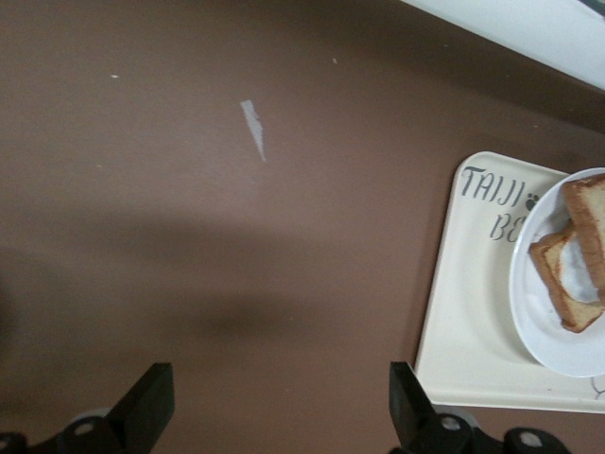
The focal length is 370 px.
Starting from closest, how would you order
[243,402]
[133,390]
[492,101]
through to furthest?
[133,390]
[243,402]
[492,101]

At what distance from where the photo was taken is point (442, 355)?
0.382 m

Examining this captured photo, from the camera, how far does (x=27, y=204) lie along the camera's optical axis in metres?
0.280

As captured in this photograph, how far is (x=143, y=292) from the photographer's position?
307 millimetres

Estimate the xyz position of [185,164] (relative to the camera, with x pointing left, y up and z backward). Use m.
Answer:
(0.100, 0.056, -0.306)

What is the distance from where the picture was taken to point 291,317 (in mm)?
340

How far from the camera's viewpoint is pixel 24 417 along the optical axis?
0.293m

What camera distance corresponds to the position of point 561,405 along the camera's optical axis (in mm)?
428

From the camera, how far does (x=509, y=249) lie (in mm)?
394

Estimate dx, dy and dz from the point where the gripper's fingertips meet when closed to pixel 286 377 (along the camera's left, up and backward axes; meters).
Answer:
(0.007, -0.076, -0.180)

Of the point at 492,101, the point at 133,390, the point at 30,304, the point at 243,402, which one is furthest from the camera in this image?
the point at 492,101

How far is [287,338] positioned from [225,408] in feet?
0.276

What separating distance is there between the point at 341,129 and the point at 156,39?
0.171 m

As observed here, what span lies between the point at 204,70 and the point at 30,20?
0.127 m

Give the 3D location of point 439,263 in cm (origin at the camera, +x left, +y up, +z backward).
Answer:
(-13.5, -3.2, -36.9)

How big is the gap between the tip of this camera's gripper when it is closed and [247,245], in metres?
0.173

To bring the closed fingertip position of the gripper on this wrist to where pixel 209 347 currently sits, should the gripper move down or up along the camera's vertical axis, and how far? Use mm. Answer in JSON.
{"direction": "down", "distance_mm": 41}

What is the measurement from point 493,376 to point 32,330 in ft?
1.469

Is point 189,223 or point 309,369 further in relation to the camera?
point 309,369

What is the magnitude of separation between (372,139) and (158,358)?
276 millimetres

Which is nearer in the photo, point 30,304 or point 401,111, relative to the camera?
point 30,304

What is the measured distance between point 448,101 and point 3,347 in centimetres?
44.5

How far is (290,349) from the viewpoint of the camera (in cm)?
34.3

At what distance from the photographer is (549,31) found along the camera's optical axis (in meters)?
0.387

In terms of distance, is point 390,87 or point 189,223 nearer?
point 189,223

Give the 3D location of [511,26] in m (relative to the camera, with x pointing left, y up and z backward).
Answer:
(-0.213, 0.211, -0.375)

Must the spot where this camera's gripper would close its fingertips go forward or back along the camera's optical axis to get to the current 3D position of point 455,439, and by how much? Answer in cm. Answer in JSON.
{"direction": "back", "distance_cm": 6.8}
